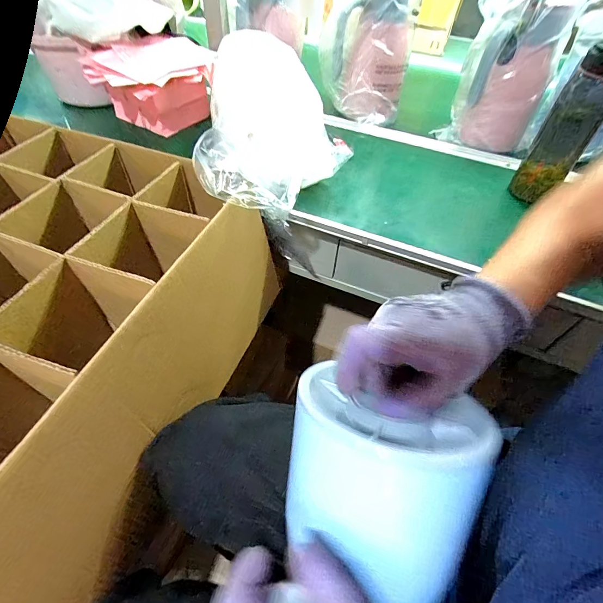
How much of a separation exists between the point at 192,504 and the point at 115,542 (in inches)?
3.41

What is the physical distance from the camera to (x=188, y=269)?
39.9 centimetres

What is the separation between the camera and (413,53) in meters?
1.367

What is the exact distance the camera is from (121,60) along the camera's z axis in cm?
65.6

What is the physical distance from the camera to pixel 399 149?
0.756 m

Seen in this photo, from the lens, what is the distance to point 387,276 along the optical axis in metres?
0.629

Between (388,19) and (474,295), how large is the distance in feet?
2.703

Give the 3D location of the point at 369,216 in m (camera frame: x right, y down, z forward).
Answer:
(0.118, -0.147, 0.599)

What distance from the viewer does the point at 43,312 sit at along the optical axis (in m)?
0.372

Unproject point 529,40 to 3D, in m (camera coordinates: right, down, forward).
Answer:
(0.418, -0.478, 0.638)

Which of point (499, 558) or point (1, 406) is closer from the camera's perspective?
point (499, 558)

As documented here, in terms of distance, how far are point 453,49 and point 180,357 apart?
186.7 cm

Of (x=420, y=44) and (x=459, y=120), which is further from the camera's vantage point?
(x=420, y=44)

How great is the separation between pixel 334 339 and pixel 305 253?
19.58 inches

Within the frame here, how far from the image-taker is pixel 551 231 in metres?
0.299

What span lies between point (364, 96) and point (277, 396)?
793 mm

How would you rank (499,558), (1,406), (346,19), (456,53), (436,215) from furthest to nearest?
(456,53), (346,19), (436,215), (1,406), (499,558)

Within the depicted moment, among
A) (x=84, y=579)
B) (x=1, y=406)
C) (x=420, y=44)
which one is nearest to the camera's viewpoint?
(x=84, y=579)

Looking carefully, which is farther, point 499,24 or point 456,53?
point 456,53

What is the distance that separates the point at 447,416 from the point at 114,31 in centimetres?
84.7

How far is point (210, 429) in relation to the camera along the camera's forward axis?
14.71 inches

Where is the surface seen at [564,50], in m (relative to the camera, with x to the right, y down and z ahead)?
(0.496, -0.474, 0.656)

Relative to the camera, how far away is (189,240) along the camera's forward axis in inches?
18.47
